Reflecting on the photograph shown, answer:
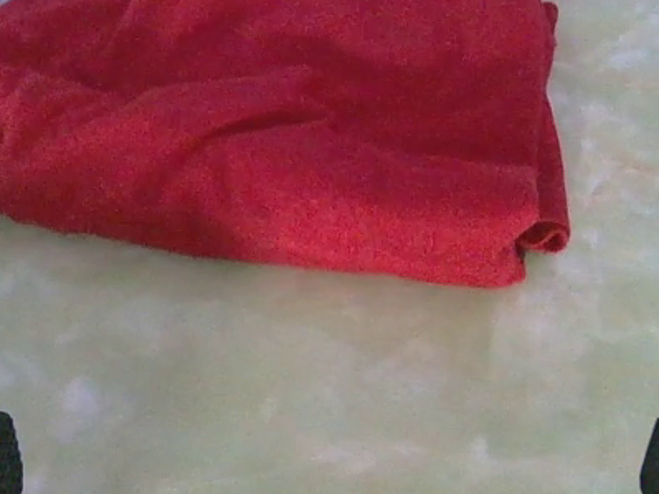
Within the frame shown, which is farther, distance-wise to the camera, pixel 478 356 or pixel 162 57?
pixel 162 57

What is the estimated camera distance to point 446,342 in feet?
0.667

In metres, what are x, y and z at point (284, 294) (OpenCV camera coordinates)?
(-0.015, 0.016, 0.216)

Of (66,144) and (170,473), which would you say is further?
(66,144)

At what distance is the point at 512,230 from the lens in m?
0.189

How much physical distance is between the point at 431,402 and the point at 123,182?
0.119m

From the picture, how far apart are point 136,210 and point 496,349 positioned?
123 mm

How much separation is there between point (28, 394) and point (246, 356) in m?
0.065

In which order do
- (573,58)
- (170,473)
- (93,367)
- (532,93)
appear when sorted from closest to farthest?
1. (170,473)
2. (93,367)
3. (532,93)
4. (573,58)

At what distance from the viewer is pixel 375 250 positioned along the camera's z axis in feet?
0.663

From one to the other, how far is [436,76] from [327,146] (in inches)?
2.53

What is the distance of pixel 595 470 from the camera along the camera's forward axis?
177 millimetres

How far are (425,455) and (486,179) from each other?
0.083 m

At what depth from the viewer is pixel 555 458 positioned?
0.587 ft

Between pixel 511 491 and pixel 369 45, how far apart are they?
0.171 m

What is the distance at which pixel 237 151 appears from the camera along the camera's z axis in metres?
0.207

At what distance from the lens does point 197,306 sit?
0.701 feet

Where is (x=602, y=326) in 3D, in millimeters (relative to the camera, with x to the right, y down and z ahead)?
(86, 25, 206)

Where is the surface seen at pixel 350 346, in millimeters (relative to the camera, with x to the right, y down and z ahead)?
(7, 30, 203)

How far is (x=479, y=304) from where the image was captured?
0.212 meters

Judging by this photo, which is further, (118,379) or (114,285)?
(114,285)

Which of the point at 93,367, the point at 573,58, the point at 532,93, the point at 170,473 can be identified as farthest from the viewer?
the point at 573,58

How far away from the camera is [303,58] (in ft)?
0.850
